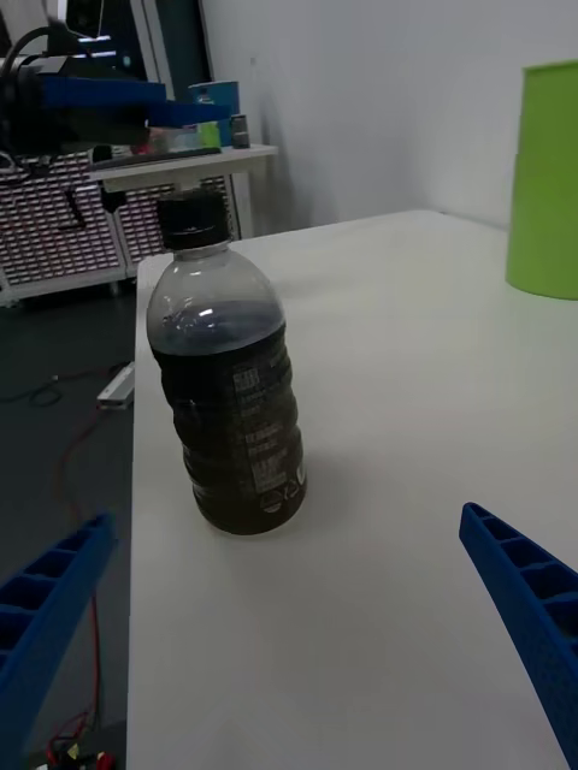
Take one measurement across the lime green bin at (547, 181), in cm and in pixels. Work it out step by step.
True span ≈ 22.5 cm
Edge pixels: (541, 65), (541, 295)
Span in the image = 295 - 65 = 230 px
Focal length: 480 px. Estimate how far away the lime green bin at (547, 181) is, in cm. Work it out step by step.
Distance from the camera = focal length * true span / span in the image = 480 * 22.5 / 230 = 47.0 cm
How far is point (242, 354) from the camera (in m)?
0.214
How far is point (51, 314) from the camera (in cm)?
338.8
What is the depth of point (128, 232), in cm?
329.9
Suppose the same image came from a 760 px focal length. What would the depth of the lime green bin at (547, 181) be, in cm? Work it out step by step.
Distance from the camera = focal length * true span / span in the image = 760 * 22.5 / 230 = 74.3 cm
